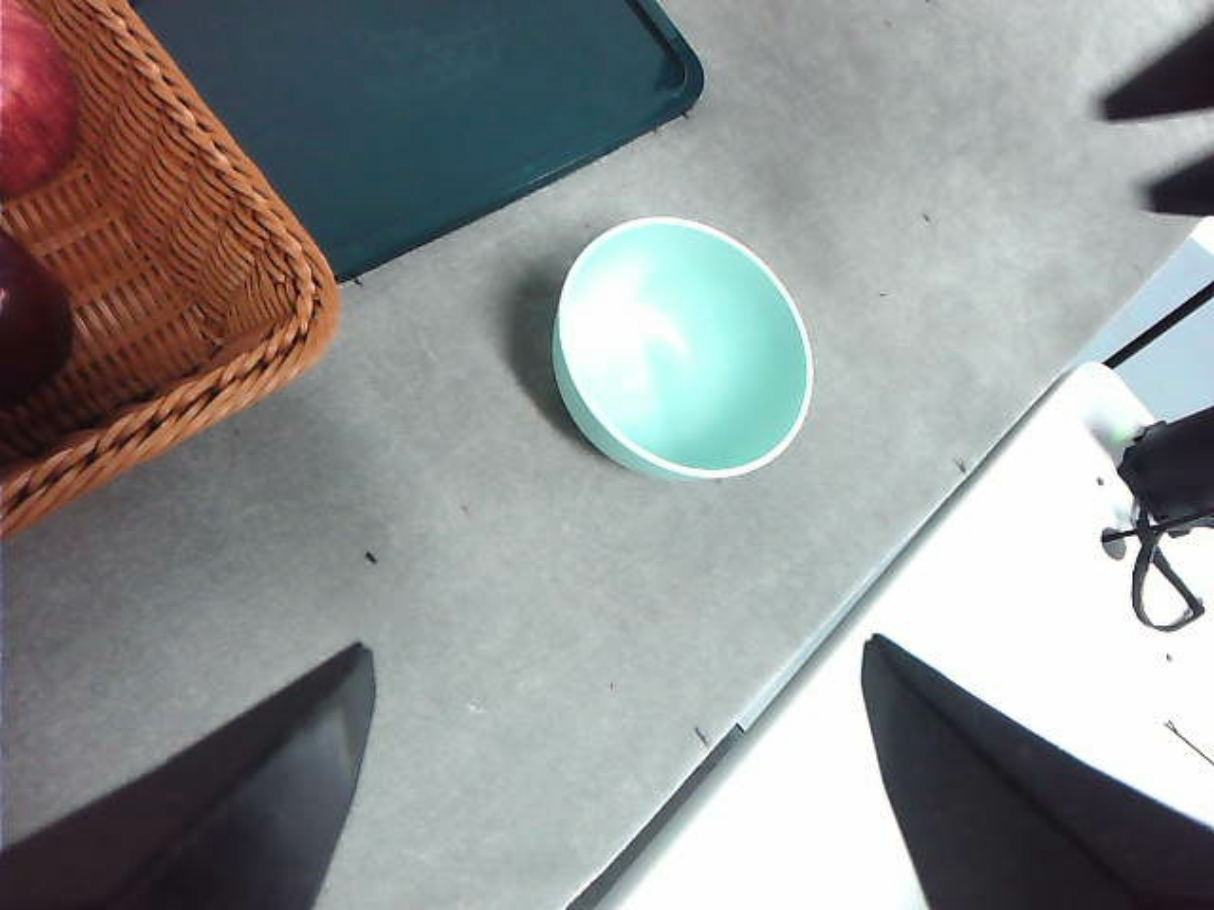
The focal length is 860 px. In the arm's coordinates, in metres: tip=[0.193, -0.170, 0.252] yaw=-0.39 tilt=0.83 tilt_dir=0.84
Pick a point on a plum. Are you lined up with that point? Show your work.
Plum: pixel (29, 313)
Going straight down, the gripper lands at: (421, 769)
Error right in the image ~ -0.140 m
Error up in the image ~ 0.126 m
Image right, in the arm's axes = (cos(yaw), sin(yaw)) = (cos(-0.39), sin(-0.39)) = (0.925, -0.380)
Image up, in the arm's axes = (-sin(yaw), cos(yaw)) = (0.380, 0.925)
Move = error right * image right + error up * image up = -0.140 * (0.925, -0.380) + 0.126 * (0.380, 0.925) = (-0.082, 0.170) m
Target = tip + move = (0.193, -0.170) + (-0.082, 0.170) = (0.111, 0.000) m
Length of the move = sqrt((-0.082)**2 + 0.170**2) = 0.189 m
Lined up (within 0.02 m)? 0.189 >= 0.02, so no
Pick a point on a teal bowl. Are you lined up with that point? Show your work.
Teal bowl: pixel (683, 349)
Going straight down, the gripper lands at: (421, 769)
Error right in the image ~ 0.111 m
Error up in the image ~ 0.198 m
Image right, in the arm's axes = (cos(yaw), sin(yaw)) = (cos(-0.39), sin(-0.39)) = (0.925, -0.380)
Image up, in the arm's axes = (-sin(yaw), cos(yaw)) = (0.380, 0.925)
Move = error right * image right + error up * image up = 0.111 * (0.925, -0.380) + 0.198 * (0.380, 0.925) = (0.178, 0.141) m
Target = tip + move = (0.193, -0.170) + (0.178, 0.141) = (0.371, -0.029) m
Length of the move = sqrt(0.178**2 + 0.141**2) = 0.227 m
Lined up (within 0.02 m)? 0.227 >= 0.02, so no
